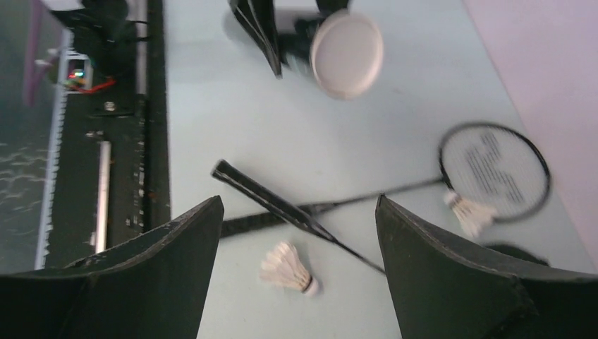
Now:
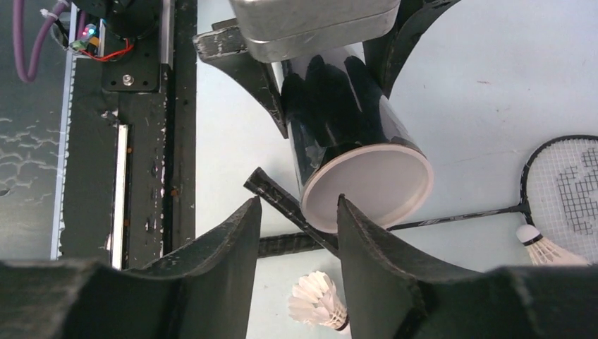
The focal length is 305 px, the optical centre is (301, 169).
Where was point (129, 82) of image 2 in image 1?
[111, 108]
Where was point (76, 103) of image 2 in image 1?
[66, 127]
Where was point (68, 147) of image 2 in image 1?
[58, 162]
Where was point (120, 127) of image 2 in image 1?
[104, 143]
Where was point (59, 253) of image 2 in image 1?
[46, 252]
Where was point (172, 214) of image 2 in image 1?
[150, 213]
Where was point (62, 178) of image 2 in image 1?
[50, 188]
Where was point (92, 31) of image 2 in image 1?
[80, 74]
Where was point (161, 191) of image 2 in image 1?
[140, 191]
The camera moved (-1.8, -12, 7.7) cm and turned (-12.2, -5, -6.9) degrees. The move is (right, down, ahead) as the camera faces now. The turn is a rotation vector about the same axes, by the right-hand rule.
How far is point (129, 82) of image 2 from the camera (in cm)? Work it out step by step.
In image 1: (111, 108)
Lens distortion: small
With the camera's turn undone = (111, 108) rotated by (12.2, 5, 6.9) degrees = (146, 19)
Disparity in y = 19 - 82 = -63 px
Pixels from centre = 19 - 169 = -150 px
Depth = (focal length · move down - pixels from centre · move ahead) / disparity = (305 · (-12) - (-150) · 7.7) / (-63) = (-3660 - (-1155)) / (-63) = -2505 / (-63) = 39.8 cm
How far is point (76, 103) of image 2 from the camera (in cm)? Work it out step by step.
In image 1: (66, 127)
Lens distortion: small
With the camera's turn undone = (66, 127) rotated by (12.2, 5, 6.9) degrees = (104, 36)
Disparity in y = 36 - 103 = -67 px
Pixels from centre = 36 - 169 = -133 px
Depth = (focal length · move down - pixels from centre · move ahead) / disparity = (305 · (-12) - (-133) · 7.7) / (-67) = (-3660 - (-1024.1)) / (-67) = -2635.9 / (-67) = 39.3 cm
